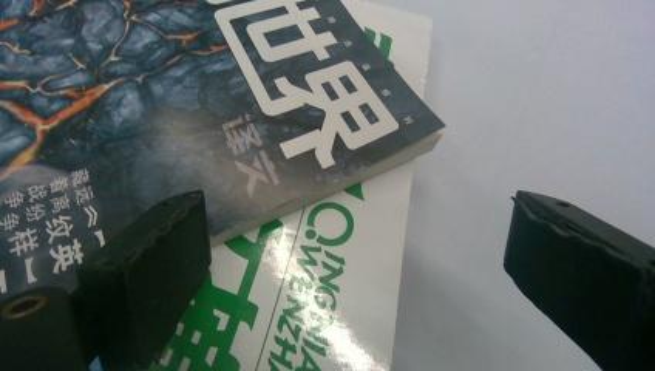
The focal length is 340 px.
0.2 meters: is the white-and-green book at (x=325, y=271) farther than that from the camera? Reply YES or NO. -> NO
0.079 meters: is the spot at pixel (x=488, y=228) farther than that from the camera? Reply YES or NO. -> YES
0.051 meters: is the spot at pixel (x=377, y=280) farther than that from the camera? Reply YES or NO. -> YES
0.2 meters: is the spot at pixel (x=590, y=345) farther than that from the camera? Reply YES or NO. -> NO
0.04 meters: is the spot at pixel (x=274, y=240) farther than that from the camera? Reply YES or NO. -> YES
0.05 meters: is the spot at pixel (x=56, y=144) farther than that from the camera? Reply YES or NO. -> YES
